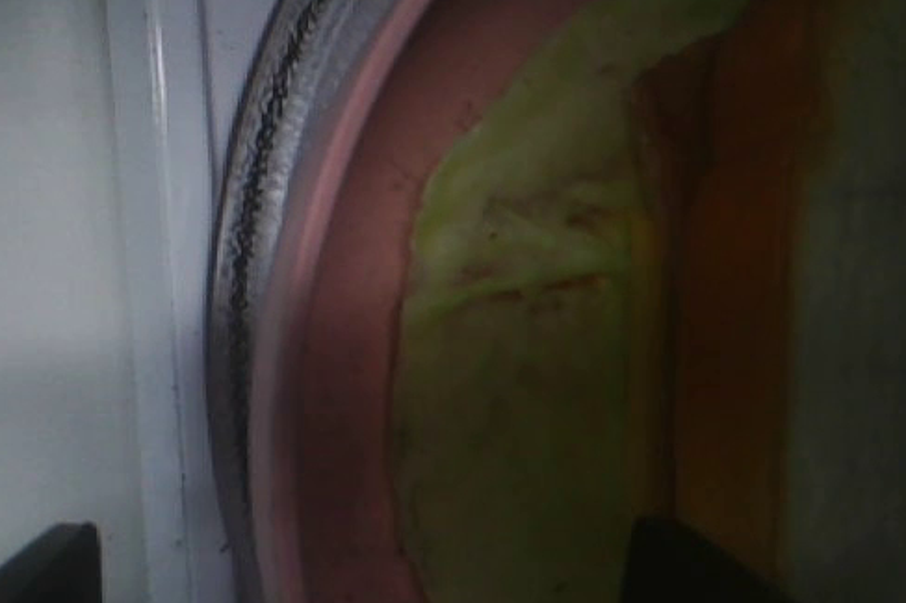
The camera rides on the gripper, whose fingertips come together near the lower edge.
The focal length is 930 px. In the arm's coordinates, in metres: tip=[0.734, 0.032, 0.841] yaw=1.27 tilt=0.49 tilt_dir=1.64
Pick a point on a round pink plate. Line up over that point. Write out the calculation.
Round pink plate: pixel (329, 498)
Where the gripper would land: (258, 502)
Error right in the picture ≈ 0.010 m
Error up in the picture ≈ 0.002 m
Picture right, in the arm's axes = (cos(yaw), sin(yaw)) = (cos(1.27), sin(1.27)) = (0.296, 0.955)
Picture up, in the arm's axes = (-sin(yaw), cos(yaw)) = (-0.955, 0.296)
Move = error right × picture right + error up × picture up = 0.010 × (0.296, 0.955) + 0.002 × (-0.955, 0.296) = (0.001, 0.010) m
Target = tip + move = (0.734, 0.032) + (0.001, 0.010) = (0.735, 0.042) m
Length of the move = √(0.001² + 0.010²) = 0.010 m
Lined up already (within 0.02 m)? 0.010 < 0.02, so yes
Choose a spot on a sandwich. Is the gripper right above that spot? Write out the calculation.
Sandwich: pixel (550, 422)
Where the gripper would land: (258, 502)
Error right in the picture ≈ 0.046 m
Error up in the picture ≈ 0.012 m
Picture right, in the arm's axes = (cos(yaw), sin(yaw)) = (cos(1.27), sin(1.27)) = (0.296, 0.955)
Picture up, in the arm's axes = (-sin(yaw), cos(yaw)) = (-0.955, 0.296)
Move = error right × picture right + error up × picture up = 0.046 × (0.296, 0.955) + 0.012 × (-0.955, 0.296) = (0.002, 0.047) m
Target = tip + move = (0.734, 0.032) + (0.002, 0.047) = (0.736, 0.079) m
Length of the move = √(0.002² + 0.047²) = 0.047 m
Lined up (within 0.02 m)? 0.047 ≥ 0.02, so no
